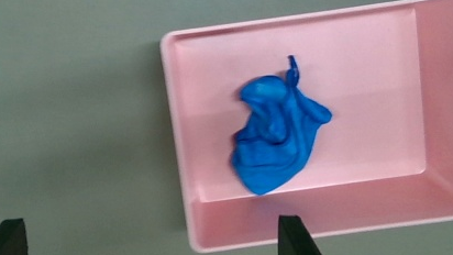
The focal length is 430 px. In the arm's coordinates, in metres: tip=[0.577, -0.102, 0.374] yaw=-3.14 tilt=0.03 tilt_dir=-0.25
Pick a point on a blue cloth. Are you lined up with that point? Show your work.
Blue cloth: pixel (277, 139)
Going straight down, the gripper lands at: (175, 97)
Error right in the picture ~ 0.117 m
Error up in the picture ~ -0.059 m
Picture right, in the arm's axes = (cos(yaw), sin(yaw)) = (cos(-3.14), sin(-3.14)) = (-1.000, -0.002)
Picture up, in the arm's axes = (-sin(yaw), cos(yaw)) = (0.002, -1.000)
Move = error right * picture right + error up * picture up = 0.117 * (-1.000, -0.002) + (-0.059) * (0.002, -1.000) = (-0.117, 0.059) m
Target = tip + move = (0.577, -0.102) + (-0.117, 0.059) = (0.460, -0.043) m
Distance to move = sqrt((-0.117)**2 + 0.059**2) = 0.131 m
Lined up (within 0.02 m)? 0.131 >= 0.02, so no
